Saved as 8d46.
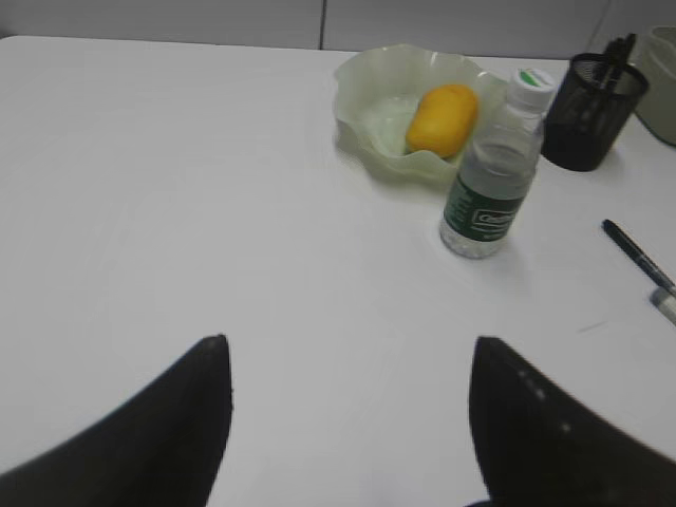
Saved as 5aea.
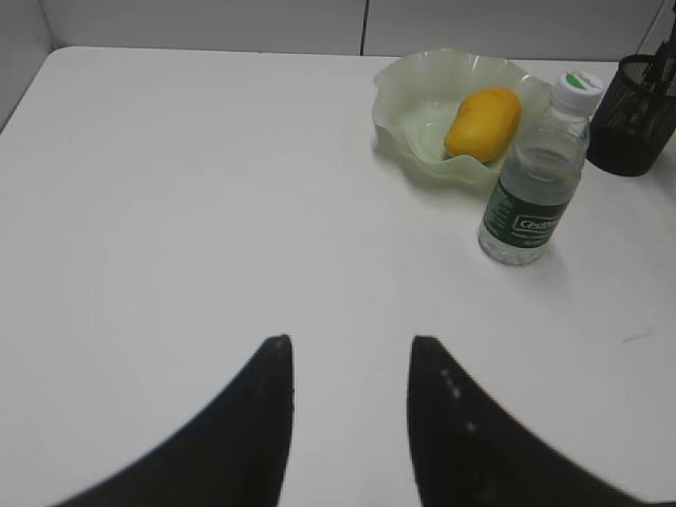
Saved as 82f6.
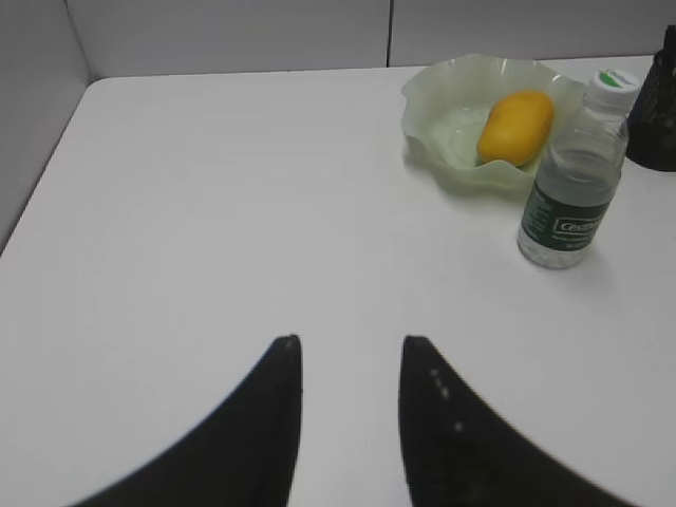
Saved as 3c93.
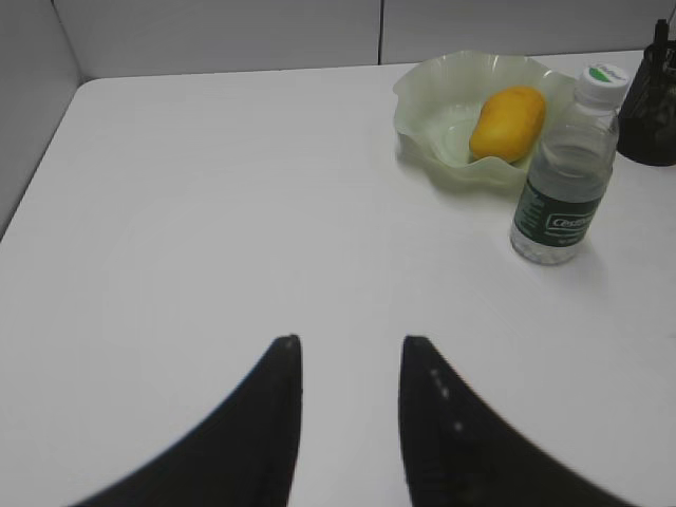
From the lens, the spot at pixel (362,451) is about 34.9 cm away.
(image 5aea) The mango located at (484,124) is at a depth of 53.3 cm.
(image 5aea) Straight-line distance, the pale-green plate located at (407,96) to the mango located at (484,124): 10.9 cm.
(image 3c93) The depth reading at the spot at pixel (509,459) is 7.1 cm.
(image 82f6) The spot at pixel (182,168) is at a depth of 55.9 cm.
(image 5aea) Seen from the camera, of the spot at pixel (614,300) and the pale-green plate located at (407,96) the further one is the pale-green plate located at (407,96).
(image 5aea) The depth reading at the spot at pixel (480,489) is 6.5 cm.
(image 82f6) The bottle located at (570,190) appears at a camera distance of 40.0 cm.
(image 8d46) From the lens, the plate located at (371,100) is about 61.1 cm away.
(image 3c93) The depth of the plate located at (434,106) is 60.7 cm.
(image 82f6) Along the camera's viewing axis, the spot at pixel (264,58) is 68.8 cm out.
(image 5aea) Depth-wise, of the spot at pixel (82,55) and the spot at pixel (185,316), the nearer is the spot at pixel (185,316).
